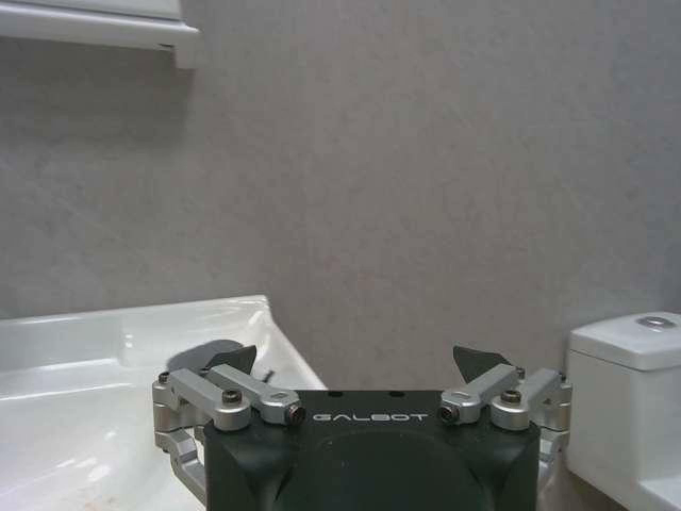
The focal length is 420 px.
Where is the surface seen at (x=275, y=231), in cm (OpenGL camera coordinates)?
(-10.4, 4.7, -70.9)

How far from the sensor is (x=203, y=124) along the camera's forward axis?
0.653m

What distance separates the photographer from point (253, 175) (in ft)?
2.254

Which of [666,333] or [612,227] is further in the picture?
[612,227]

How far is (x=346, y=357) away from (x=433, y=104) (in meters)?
0.507

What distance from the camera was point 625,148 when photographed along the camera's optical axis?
0.964 meters

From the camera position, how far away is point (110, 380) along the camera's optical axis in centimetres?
54.7

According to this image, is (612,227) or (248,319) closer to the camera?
(248,319)

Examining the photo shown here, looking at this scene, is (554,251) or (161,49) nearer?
(161,49)

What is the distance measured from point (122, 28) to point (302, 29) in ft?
0.971

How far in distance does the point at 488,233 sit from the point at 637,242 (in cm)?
44.6

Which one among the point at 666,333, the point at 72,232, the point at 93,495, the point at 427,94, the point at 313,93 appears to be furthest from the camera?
the point at 666,333

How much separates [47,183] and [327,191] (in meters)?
0.425

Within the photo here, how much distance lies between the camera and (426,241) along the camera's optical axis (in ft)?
2.651

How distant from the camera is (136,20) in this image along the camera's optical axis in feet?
1.681

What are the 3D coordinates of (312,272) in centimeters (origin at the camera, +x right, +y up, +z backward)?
(-4.2, -2.3, -73.8)

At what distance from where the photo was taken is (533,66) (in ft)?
2.814

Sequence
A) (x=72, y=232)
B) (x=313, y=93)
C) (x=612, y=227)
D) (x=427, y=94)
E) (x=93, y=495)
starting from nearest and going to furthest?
(x=93, y=495), (x=72, y=232), (x=313, y=93), (x=427, y=94), (x=612, y=227)

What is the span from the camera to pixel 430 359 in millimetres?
836

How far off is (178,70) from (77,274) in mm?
345

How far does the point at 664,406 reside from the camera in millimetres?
802

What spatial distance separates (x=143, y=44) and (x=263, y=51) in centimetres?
18.9

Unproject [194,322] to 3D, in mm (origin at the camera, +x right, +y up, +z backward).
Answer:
(-220, -97, -642)
